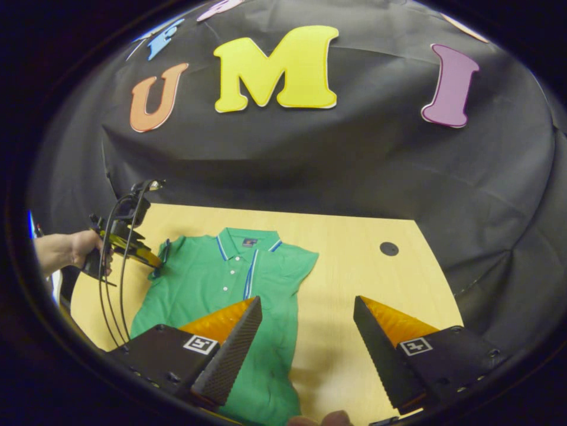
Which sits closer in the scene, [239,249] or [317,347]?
[317,347]

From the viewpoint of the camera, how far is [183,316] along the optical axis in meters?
0.283

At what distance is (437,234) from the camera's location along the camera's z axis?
476mm

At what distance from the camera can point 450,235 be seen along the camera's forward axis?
0.438 metres

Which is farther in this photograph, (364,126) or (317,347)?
(364,126)

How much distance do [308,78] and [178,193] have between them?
64.9 cm

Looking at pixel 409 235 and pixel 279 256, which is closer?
pixel 279 256

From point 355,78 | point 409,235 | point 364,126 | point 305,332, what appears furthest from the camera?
point 409,235

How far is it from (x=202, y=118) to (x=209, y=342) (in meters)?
0.603

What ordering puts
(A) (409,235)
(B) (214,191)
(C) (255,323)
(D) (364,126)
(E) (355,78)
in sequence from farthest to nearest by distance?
1. (B) (214,191)
2. (A) (409,235)
3. (D) (364,126)
4. (E) (355,78)
5. (C) (255,323)

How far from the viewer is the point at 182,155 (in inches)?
22.14

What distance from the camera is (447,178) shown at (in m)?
0.392

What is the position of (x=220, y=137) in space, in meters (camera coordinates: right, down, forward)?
(-0.193, -0.251, 0.500)

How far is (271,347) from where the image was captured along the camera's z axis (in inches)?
9.72

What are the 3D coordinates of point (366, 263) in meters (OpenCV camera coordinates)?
(0.196, 0.138, 0.407)

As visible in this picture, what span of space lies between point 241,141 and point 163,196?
49.4 cm

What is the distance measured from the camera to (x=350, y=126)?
0.401m

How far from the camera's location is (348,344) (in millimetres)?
242

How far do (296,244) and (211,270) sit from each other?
0.734 feet

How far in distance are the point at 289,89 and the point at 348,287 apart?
21.24 inches

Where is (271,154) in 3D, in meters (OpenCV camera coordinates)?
(-0.037, -0.184, 0.503)

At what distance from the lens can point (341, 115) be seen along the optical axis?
38.7 centimetres

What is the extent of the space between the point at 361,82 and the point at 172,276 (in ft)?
2.232
